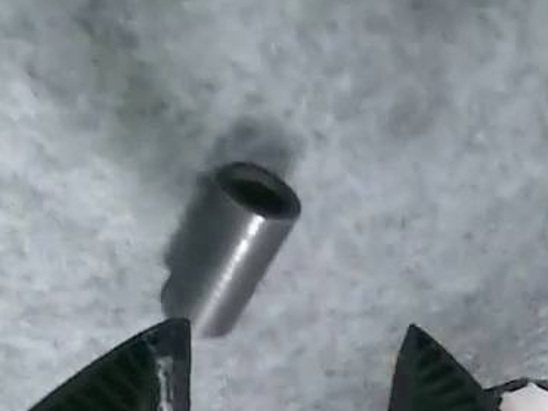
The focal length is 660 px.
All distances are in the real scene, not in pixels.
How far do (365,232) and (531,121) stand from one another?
4.2 cm

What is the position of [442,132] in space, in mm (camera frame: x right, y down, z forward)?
(35, -15, 141)

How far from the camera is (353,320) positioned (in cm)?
17.2

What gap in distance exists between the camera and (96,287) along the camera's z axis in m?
0.145

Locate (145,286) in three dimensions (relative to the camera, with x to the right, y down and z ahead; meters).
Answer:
(-0.029, 0.018, 0.148)

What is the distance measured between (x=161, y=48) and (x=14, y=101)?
1.07 inches

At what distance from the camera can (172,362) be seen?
0.114 meters

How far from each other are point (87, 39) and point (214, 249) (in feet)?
0.147

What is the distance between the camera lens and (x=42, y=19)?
4.26 inches

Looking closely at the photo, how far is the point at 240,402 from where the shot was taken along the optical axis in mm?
184

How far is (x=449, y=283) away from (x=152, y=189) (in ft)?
0.270

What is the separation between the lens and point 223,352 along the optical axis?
0.554ft

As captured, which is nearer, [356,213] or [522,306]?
[356,213]

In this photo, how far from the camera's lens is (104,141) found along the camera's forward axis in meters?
0.124

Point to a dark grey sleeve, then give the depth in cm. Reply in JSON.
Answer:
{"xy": [234, 249], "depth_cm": 12.8}

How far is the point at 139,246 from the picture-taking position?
141mm

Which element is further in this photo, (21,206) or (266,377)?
(266,377)

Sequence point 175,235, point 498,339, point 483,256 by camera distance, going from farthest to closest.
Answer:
point 498,339 > point 483,256 > point 175,235
